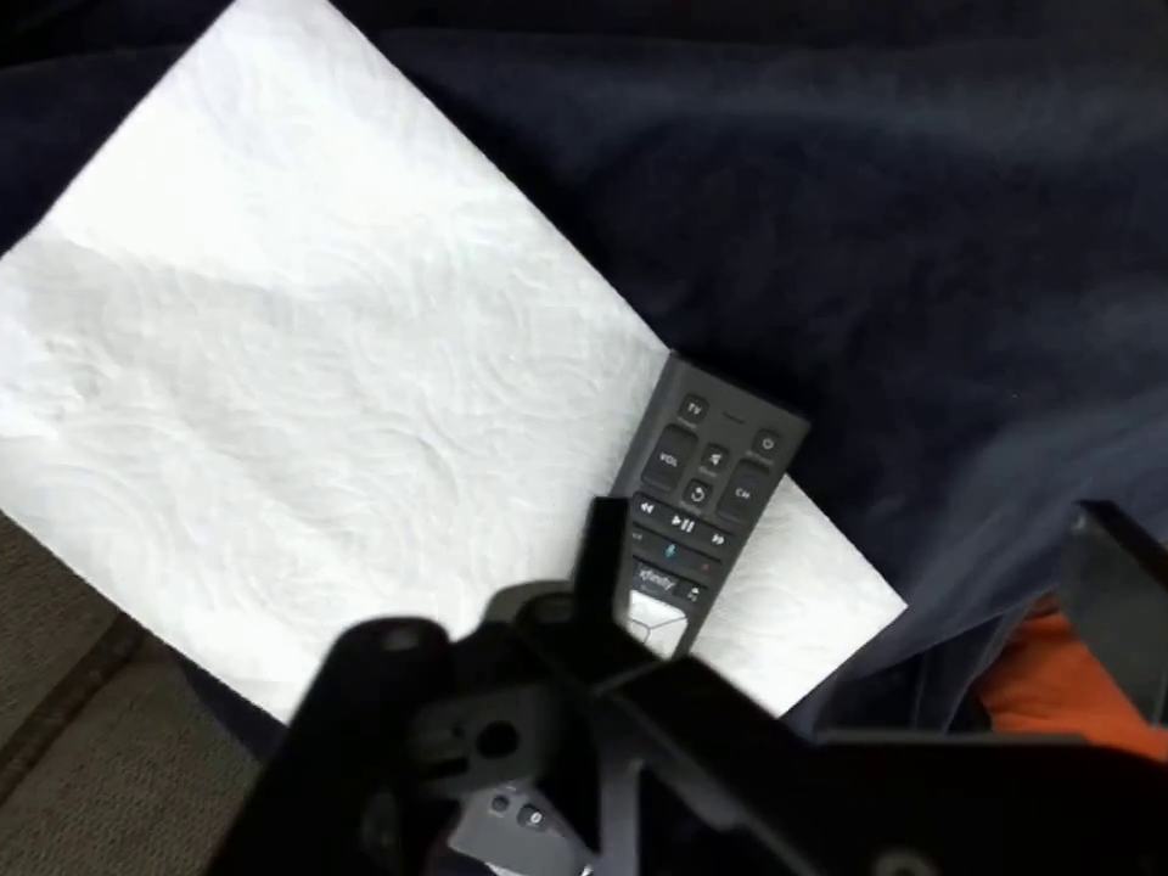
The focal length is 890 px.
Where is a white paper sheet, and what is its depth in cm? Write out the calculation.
Position in the image: (380, 366)
Edges: (103, 593), (507, 179)
Size in the image = sqrt((507 - 103)^2 + (593 - 179)^2) = 578 px
Real size ≈ 17.6 cm
Depth = focal length * real size / size in the image = 890 * 17.6 / 578 = 27.1 cm
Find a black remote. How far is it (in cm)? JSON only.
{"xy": [709, 486], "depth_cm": 29.3}
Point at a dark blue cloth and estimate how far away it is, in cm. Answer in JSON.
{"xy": [927, 242], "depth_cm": 30.9}
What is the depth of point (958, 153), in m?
0.302
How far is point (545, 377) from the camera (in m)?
0.293
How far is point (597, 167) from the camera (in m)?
0.288
